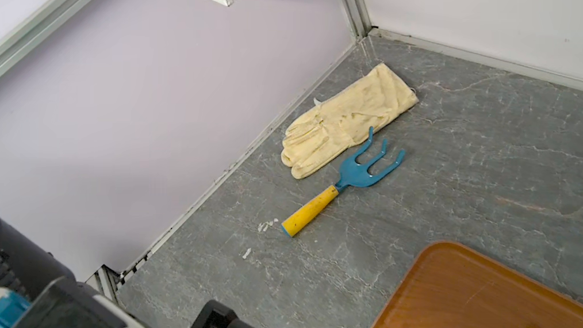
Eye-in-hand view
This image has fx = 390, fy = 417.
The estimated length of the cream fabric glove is 24.4 cm.
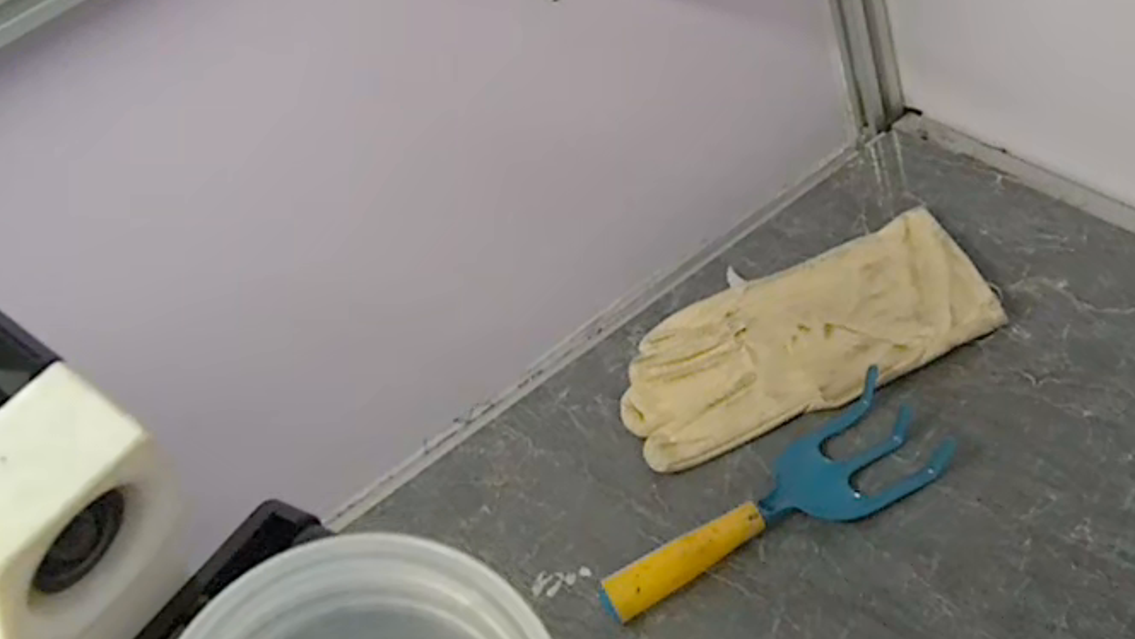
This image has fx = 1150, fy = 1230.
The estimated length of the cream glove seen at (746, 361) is 24.6 cm.
